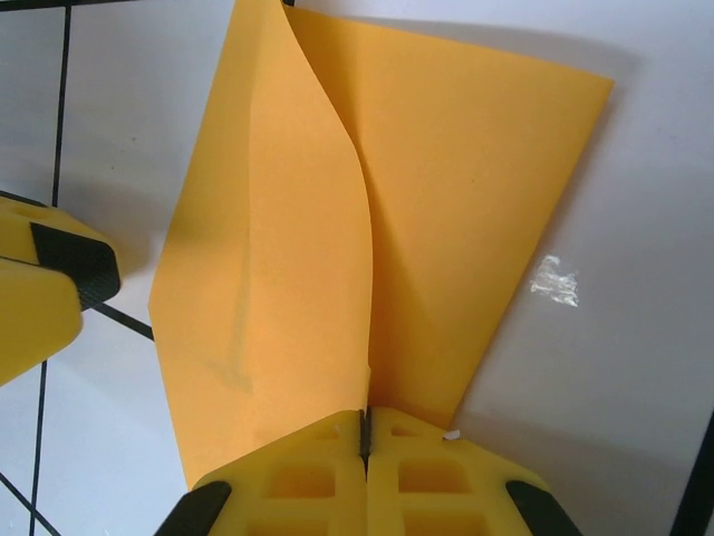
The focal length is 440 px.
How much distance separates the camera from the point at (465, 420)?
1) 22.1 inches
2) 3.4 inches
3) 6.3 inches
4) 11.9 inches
2) 3.4 inches
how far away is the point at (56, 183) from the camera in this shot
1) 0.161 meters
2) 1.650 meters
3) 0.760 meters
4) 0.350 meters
1) 0.161 meters
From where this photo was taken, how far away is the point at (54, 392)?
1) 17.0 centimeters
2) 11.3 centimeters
1) 17.0 centimeters
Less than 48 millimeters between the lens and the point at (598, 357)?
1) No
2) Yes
1) No
